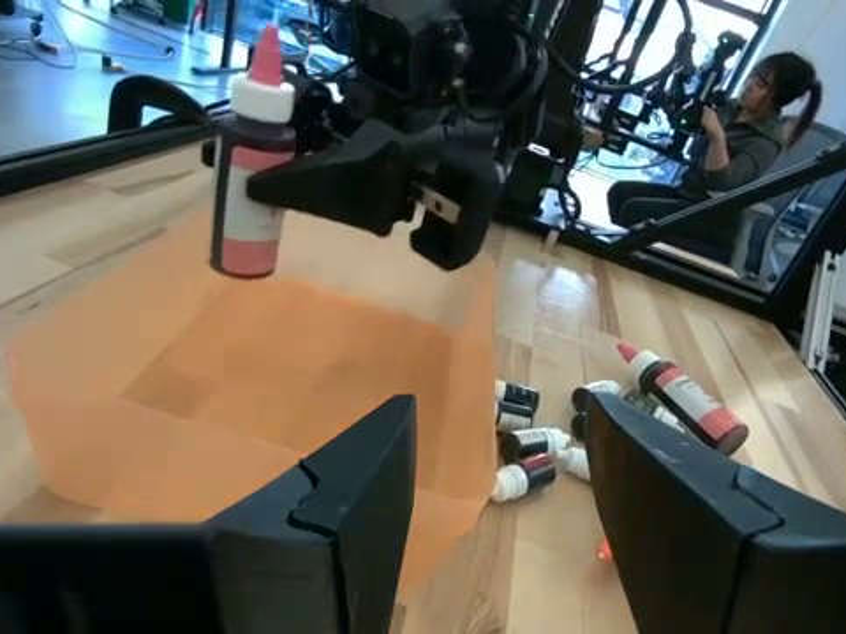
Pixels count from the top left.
### depth of the bottle at (256, 143)
A rough figure will do. Spell it out.
Two hundred fifty-nine millimetres

### what's the in-plane offset to the bottle at (256, 143) from the tool tip's line
A rough figure will do. Spell it out.
Left one hundred millimetres, up forty-four millimetres

